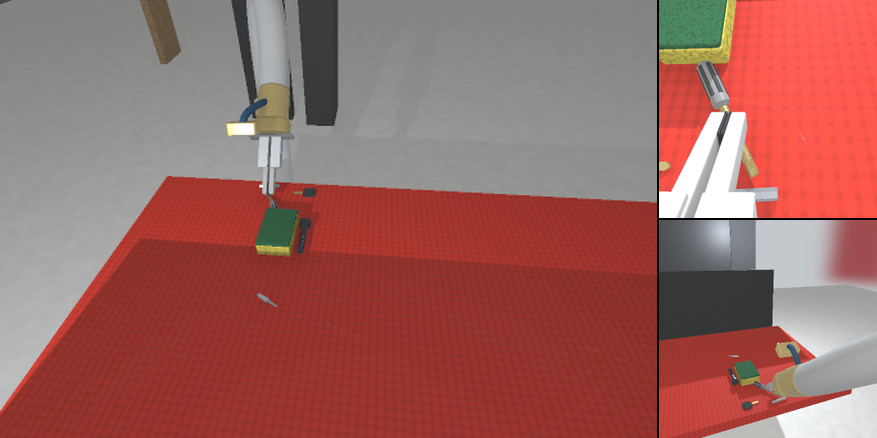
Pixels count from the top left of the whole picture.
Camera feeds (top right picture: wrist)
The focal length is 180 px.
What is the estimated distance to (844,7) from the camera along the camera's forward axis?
0.164 meters

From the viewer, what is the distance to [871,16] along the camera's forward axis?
15.9 centimetres

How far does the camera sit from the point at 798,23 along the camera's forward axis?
16.3 cm

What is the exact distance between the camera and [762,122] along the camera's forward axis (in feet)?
0.464

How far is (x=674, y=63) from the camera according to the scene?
158 mm

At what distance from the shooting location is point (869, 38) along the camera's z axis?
0.153 meters

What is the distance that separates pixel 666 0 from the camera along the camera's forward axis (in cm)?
14.3

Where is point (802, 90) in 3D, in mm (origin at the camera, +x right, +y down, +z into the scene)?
(28, -16, 146)

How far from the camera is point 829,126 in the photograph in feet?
0.449

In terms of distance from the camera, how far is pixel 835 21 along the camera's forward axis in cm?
16.1
